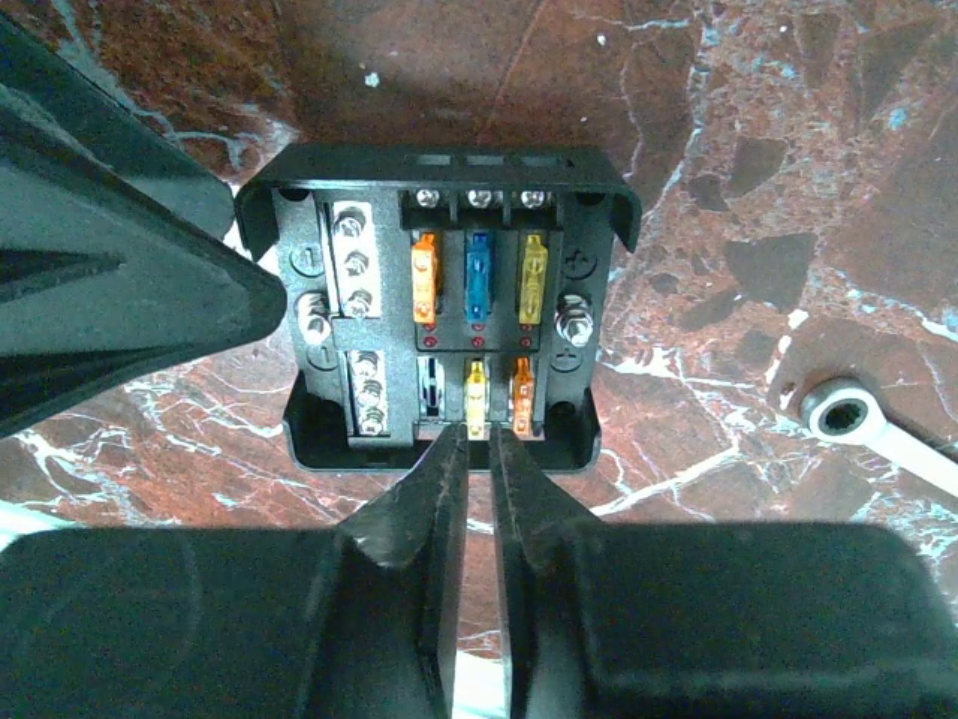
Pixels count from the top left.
* **remaining stroke from the fingertips to the yellow fuse at pixel column 536, row 255:** 2.2 centimetres
* **fingers to the blue fuse at pixel column 481, row 246 forward along the approach axis:** 2.5 centimetres
* **the yellow fuse at pixel column 536, row 255 sideways correction:** right: 1.8 centimetres
* **the blue fuse at pixel column 481, row 246 left-right offset relative to the gripper:** right: 0.5 centimetres
* **remaining TCP advance to the fuse box at pixel column 443, row 270:** 2.6 centimetres
* **side shift to align with the fuse box at pixel column 443, row 270:** left: 0.4 centimetres
